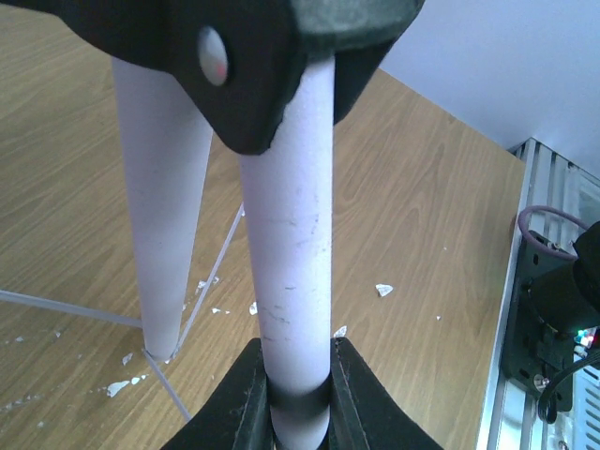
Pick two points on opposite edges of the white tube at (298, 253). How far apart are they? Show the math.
Real size ≈ 1.3 cm
Opposite edges: (250, 253), (331, 254)
Size in pixels = √((331 - 250)² + (254 - 253)²) = 81 px
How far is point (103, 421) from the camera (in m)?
0.230
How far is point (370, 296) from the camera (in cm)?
33.9
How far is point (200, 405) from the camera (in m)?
0.252
